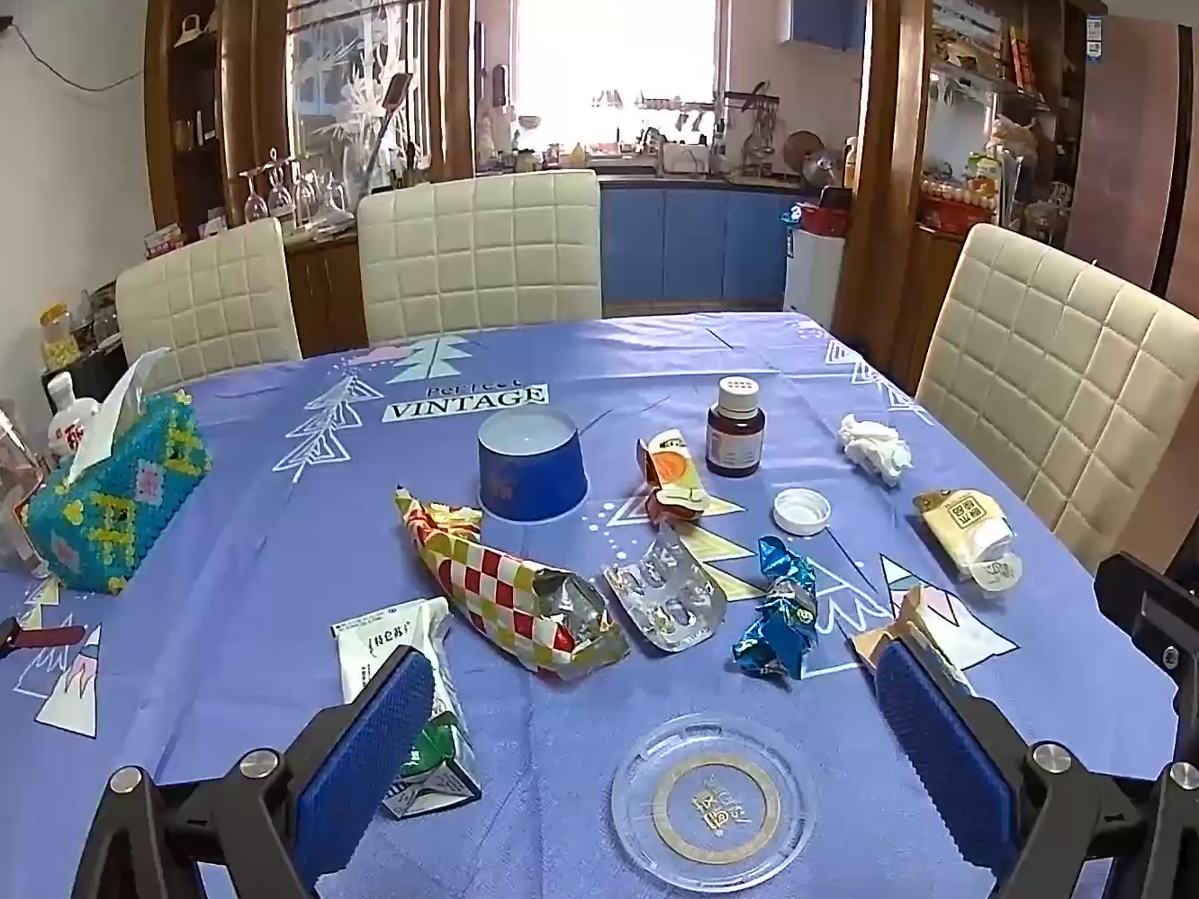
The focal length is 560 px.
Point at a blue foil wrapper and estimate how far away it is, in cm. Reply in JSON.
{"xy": [777, 642], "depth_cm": 26.8}
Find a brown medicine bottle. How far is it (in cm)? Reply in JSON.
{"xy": [736, 418], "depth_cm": 40.6}
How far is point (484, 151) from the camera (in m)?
2.87
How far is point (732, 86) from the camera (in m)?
2.91
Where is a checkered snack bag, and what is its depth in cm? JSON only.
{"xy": [546, 617], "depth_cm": 26.3}
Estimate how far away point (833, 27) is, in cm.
245.8
